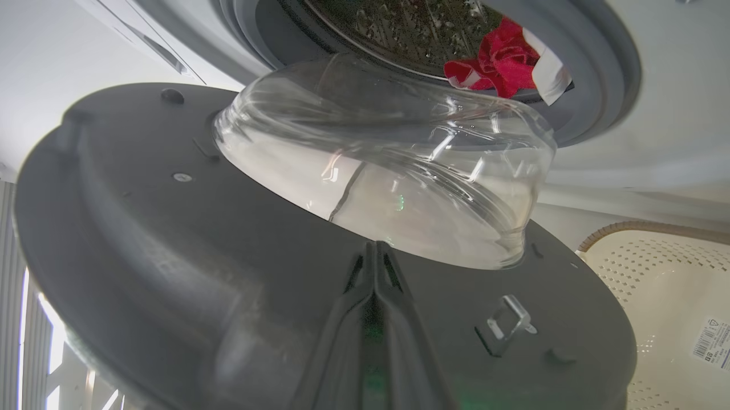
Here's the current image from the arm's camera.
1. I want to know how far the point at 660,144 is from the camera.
The camera is separated from the point at 660,144 by 8.6 inches.
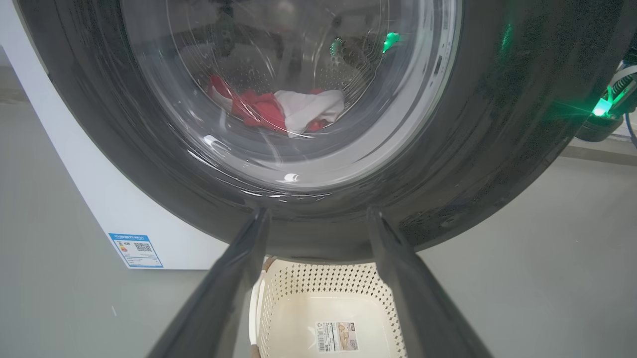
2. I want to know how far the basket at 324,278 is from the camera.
The camera is separated from the basket at 324,278 by 20.3 inches.
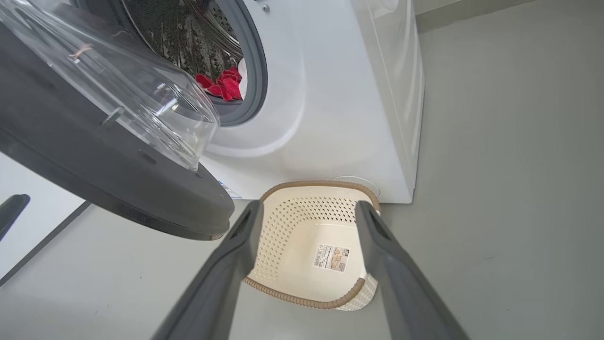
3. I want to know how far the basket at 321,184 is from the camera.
The camera is separated from the basket at 321,184 by 19.7 inches.
